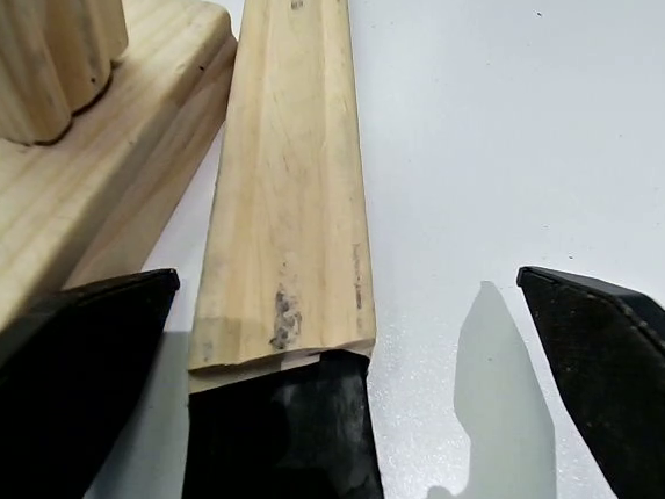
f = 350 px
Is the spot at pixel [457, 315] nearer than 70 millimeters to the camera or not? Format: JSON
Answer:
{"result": false}
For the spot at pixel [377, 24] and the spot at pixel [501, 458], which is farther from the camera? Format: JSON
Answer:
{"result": "spot at pixel [377, 24]"}
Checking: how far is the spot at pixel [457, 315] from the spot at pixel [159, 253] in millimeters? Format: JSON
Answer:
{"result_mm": 95}
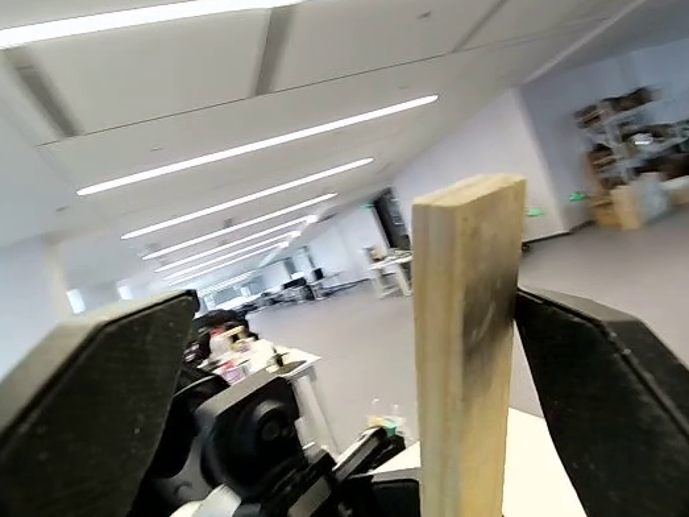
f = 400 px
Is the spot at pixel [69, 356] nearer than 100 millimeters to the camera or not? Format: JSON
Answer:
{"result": true}
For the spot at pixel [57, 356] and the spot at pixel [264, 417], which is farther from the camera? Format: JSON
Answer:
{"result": "spot at pixel [264, 417]"}
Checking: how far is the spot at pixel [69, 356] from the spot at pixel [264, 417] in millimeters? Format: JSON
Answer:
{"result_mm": 163}
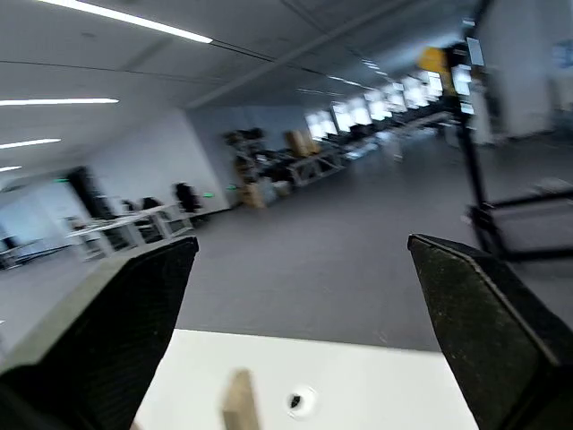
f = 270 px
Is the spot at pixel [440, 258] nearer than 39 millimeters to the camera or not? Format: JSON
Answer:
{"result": false}
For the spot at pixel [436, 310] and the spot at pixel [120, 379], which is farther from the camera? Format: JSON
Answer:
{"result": "spot at pixel [436, 310]"}
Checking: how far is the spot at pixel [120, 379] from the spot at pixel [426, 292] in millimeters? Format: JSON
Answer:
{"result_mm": 95}
